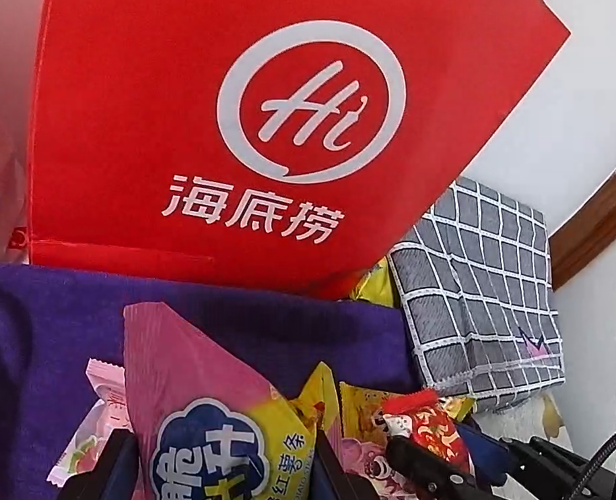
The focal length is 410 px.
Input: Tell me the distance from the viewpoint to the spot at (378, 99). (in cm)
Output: approximately 17.2 centimeters
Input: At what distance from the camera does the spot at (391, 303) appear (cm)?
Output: approximately 30.6 centimeters
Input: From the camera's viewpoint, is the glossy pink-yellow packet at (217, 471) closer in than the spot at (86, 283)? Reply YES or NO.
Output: YES
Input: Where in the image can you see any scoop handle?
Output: I can't tell, because I don't see any scoop handle.
